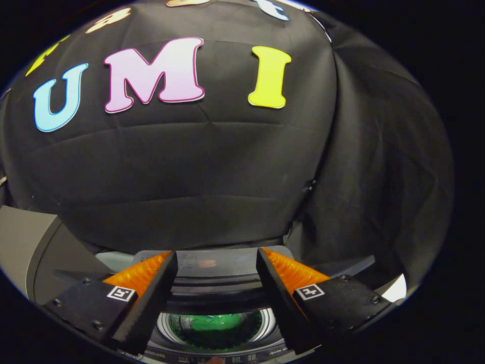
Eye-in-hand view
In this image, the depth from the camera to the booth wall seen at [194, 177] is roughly 0.65 metres.
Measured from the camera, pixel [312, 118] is 0.64 metres away.
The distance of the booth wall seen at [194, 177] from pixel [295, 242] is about 0.86 metres.
